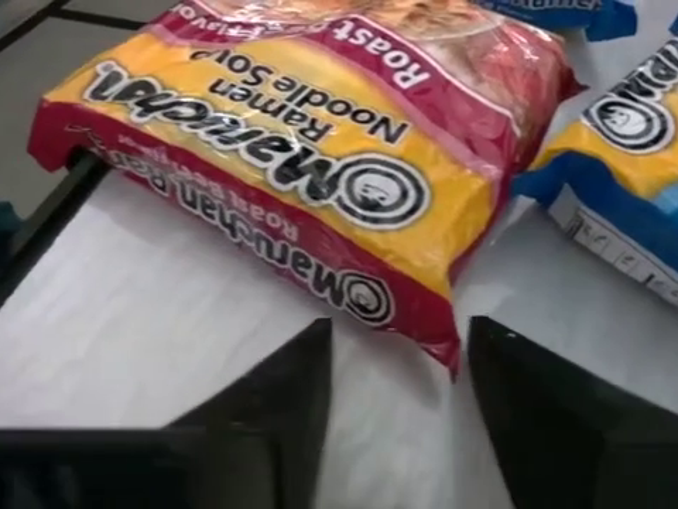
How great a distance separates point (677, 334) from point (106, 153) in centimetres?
15.7

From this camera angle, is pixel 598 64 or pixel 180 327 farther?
pixel 598 64

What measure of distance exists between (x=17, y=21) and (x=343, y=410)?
247.0cm

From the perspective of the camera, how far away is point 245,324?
11.5 cm

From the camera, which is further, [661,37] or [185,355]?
[661,37]

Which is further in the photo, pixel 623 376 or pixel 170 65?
pixel 170 65

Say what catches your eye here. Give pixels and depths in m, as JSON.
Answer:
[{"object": "dark red packet", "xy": [311, 156], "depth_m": 0.106}]

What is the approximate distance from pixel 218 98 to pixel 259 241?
0.127 feet

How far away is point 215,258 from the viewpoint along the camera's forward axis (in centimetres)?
12.7

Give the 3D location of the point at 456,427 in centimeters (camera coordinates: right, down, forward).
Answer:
(2.6, 3.8, 10.0)

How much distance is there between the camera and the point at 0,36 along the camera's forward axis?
1.863 meters

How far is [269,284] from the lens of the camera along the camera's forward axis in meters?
0.122

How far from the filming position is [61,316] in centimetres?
11.8

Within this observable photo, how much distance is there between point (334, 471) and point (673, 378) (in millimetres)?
83

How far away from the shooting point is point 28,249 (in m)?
0.130

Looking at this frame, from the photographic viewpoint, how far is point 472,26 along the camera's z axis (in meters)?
0.133

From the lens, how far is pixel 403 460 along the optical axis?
0.315 feet

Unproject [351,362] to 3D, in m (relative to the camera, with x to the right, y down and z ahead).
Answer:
(0.003, 0.026, 0.109)
